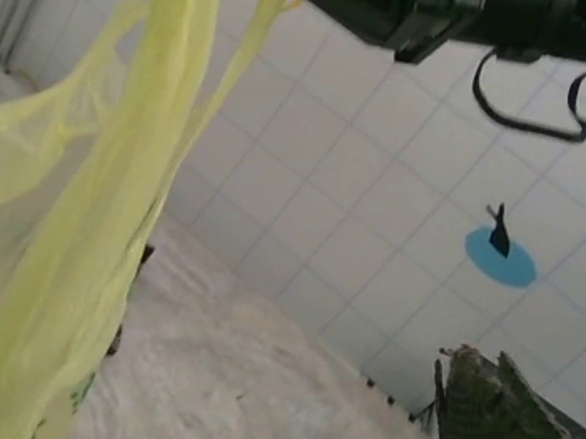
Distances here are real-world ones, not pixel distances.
> Distance, the spot at x=276, y=90 to the spot at x=466, y=84?
About 0.212 m.
> is the spot at x=276, y=90 further away than 1 m from cam
No.
> For this image, is the spot at x=466, y=84 less than 1.6 m away from the camera?
Yes.
> Roughly how far is the spot at x=326, y=10 from the spot at x=204, y=438 in the actual scene?
About 0.380 m.
> Distance of the spot at x=182, y=291 relative to the spot at x=7, y=82?
About 0.354 m.
> Depth estimate for the spot at x=388, y=94, please.
About 0.740 m.
> How much farther away does the spot at x=204, y=438 sit than the spot at x=326, y=10?
About 0.236 m.
